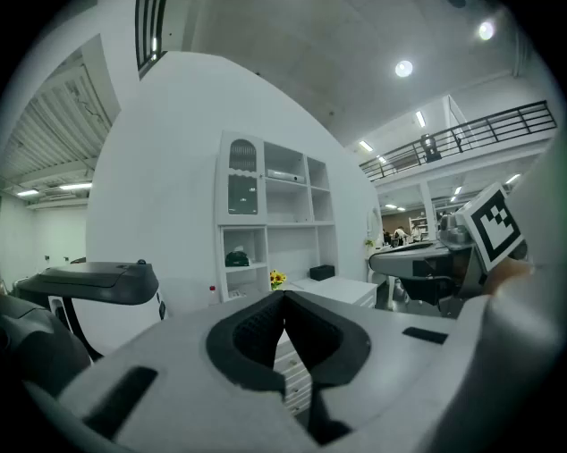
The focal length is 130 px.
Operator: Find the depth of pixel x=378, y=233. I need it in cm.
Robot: 221.6cm.
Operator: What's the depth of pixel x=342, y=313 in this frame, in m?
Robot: 0.069m.
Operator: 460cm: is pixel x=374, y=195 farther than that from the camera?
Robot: No.
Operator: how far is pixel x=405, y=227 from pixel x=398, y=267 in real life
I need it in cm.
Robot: 772.3cm.
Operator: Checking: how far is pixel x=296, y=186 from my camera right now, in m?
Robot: 1.065m.
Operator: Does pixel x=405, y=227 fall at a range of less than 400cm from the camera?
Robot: No.
